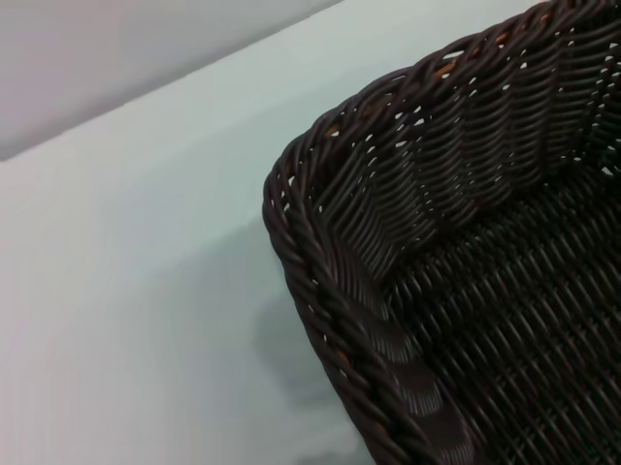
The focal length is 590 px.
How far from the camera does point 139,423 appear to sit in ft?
1.140

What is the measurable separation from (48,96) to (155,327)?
0.194 metres

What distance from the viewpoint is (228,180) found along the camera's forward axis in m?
0.408

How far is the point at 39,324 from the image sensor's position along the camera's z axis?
38.6 cm

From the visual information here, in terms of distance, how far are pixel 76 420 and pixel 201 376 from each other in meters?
0.078

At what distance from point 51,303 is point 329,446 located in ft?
0.669

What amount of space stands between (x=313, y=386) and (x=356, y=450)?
0.042m

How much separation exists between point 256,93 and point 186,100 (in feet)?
0.180

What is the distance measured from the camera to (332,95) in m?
0.419

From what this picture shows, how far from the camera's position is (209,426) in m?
0.342

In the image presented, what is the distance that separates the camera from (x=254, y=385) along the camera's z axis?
13.62 inches

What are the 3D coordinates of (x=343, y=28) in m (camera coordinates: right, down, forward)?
(0.030, -0.156, 0.446)

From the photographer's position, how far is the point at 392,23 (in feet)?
1.432

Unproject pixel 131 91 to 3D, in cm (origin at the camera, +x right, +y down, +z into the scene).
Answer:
(-13.4, -11.2, 46.2)

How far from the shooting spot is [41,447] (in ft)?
1.148

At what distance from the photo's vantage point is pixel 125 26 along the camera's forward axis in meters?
0.413

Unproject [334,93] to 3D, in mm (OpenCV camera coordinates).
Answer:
(21, -101, 420)

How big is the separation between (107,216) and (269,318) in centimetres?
14.3
